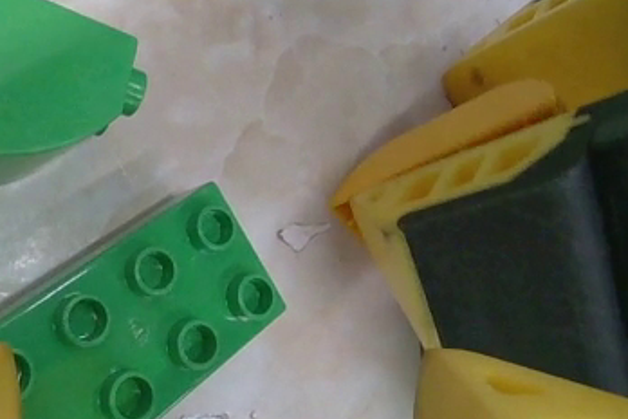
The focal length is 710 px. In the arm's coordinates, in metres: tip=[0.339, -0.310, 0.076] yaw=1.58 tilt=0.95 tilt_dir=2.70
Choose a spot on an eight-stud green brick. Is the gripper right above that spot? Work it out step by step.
Eight-stud green brick: pixel (136, 344)
Spot straight below the gripper: (102, 384)
Error right in the picture ≈ 0.007 m
Error up in the picture ≈ 0.008 m
Picture right, in the arm's axes = (cos(yaw), sin(yaw)) = (cos(1.58), sin(1.58)) = (-0.009, 1.000)
Picture up, in the arm's axes = (-sin(yaw), cos(yaw)) = (-1.000, -0.009)
Move = error right × picture right + error up × picture up = 0.007 × (-0.009, 1.000) + 0.008 × (-1.000, -0.009) = (-0.008, 0.007) m
Goal = tip + move = (0.339, -0.310) + (-0.008, 0.007) = (0.331, -0.303) m
Distance to move = √((-0.008)² + 0.007²) = 0.011 m
Lined up (within 0.02 m)? 0.011 < 0.02, so yes
